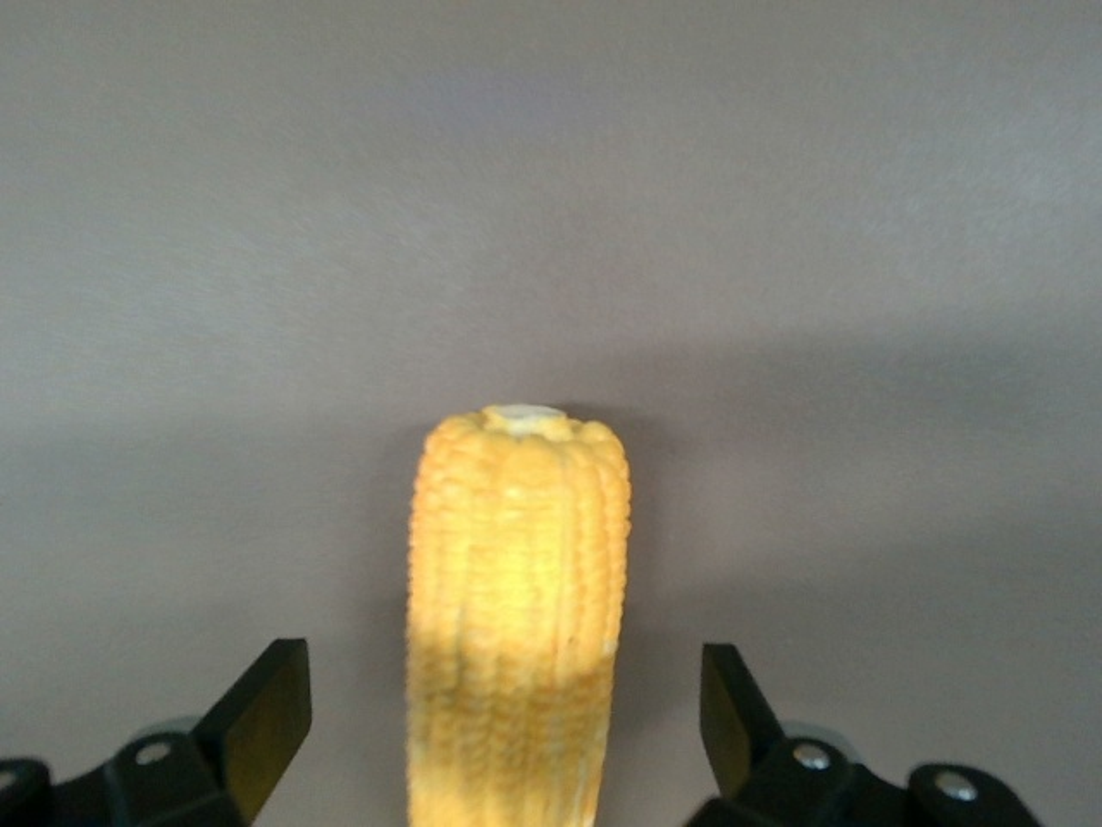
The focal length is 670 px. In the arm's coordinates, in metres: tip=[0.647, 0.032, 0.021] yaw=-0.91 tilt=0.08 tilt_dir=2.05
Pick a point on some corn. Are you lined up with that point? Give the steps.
Corn: pixel (519, 524)
Going straight down, the gripper lands at: (511, 658)
Gap right in the picture ≈ 0.006 m
Gap up in the picture ≈ 0.041 m
Picture right, in the arm's axes = (cos(yaw), sin(yaw)) = (cos(-0.91), sin(-0.91)) = (0.614, -0.790)
Picture up, in the arm's axes = (-sin(yaw), cos(yaw)) = (0.790, 0.614)
Move = gap right · picture right + gap up · picture up = 0.006 · (0.614, -0.790) + 0.041 · (0.790, 0.614) = (0.036, 0.020) m
New position = tip + move = (0.647, 0.032) + (0.036, 0.020) = (0.683, 0.052) m
Length of the move = √(0.036² + 0.020²) = 0.041 m
Lined up (within 0.02 m)? 0.041 ≥ 0.02, so no
